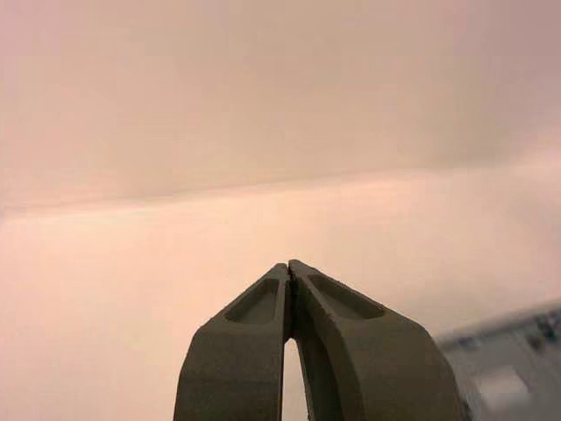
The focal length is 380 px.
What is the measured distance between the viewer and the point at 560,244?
1.969 feet

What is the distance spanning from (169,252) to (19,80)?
30.7cm

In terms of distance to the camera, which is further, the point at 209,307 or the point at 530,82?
the point at 530,82

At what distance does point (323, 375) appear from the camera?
107 mm

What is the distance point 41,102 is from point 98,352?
0.35 meters

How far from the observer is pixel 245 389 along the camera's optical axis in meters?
0.07

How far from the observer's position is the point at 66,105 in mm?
522

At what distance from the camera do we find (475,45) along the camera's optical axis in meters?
0.58

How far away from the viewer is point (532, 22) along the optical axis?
1.899 feet

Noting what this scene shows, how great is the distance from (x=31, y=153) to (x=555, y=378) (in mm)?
717

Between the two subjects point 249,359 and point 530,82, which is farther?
point 530,82

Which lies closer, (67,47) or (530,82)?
(67,47)

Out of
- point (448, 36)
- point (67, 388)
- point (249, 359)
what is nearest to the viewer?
point (249, 359)

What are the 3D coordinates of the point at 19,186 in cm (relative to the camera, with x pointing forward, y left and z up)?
(58.2, 41.6, 3.8)

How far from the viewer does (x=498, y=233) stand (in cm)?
60.9

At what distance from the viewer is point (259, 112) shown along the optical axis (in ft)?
1.92

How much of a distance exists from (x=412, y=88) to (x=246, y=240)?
14.00 inches

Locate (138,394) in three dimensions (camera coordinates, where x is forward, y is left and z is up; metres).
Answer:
(0.403, 0.154, -0.200)

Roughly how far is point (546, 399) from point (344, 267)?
25.8 centimetres

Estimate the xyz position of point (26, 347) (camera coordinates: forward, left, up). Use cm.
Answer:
(43.8, 30.5, -16.6)

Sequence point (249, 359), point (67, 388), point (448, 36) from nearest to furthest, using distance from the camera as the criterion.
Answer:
point (249, 359)
point (67, 388)
point (448, 36)

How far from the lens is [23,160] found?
55.9 cm

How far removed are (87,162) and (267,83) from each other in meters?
0.31
